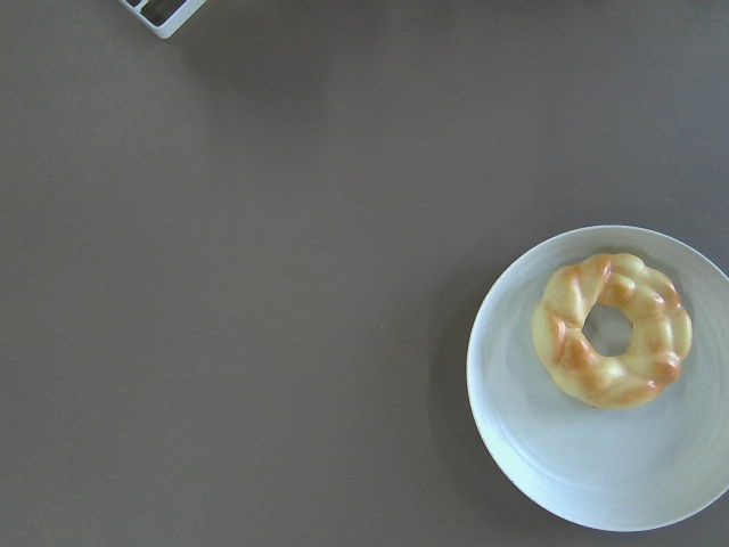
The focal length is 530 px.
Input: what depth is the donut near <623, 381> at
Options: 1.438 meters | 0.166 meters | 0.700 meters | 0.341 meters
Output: 0.341 meters
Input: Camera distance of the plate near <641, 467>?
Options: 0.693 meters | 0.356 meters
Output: 0.356 meters
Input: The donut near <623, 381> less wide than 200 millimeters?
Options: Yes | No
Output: Yes
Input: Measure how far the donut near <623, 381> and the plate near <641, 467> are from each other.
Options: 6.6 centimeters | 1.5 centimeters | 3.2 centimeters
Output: 6.6 centimeters
